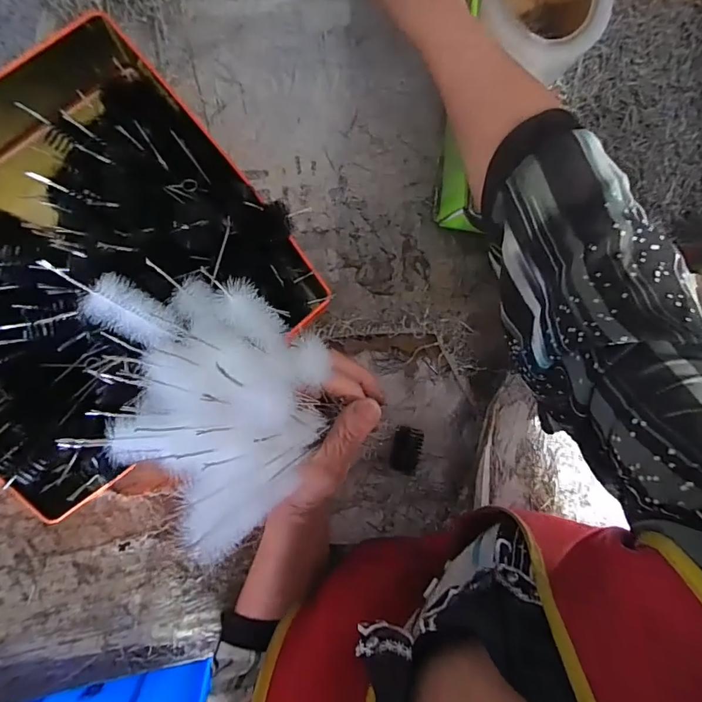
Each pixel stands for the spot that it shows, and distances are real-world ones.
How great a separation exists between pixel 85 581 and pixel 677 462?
16.42 inches

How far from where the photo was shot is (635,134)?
1.352ft

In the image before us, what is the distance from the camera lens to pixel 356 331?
389 millimetres

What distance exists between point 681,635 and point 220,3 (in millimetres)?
494

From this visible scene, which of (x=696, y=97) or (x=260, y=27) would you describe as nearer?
(x=260, y=27)

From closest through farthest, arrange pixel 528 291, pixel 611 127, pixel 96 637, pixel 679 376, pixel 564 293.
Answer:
pixel 679 376
pixel 564 293
pixel 528 291
pixel 96 637
pixel 611 127

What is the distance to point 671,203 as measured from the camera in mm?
418

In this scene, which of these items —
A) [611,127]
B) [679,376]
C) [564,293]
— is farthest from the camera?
[611,127]

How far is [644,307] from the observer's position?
213mm

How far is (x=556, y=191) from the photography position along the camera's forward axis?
0.255 m

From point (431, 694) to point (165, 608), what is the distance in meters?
0.264

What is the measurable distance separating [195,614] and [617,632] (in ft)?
1.090

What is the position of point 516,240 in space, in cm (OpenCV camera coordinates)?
(9.9, -6.5, 26.8)

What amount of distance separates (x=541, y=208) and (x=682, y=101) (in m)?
0.300

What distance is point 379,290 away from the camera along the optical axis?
39.6 cm

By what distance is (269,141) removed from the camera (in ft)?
1.248

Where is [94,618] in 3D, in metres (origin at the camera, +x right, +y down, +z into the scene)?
(-0.207, 0.217, 0.365)

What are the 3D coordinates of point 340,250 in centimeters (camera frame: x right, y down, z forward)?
(-0.9, -8.7, 39.0)

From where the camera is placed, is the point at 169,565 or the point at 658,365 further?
the point at 169,565

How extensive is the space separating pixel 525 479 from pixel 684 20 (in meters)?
0.462

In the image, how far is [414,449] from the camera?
0.397 m

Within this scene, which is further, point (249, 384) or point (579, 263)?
point (579, 263)

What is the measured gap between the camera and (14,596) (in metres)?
0.359
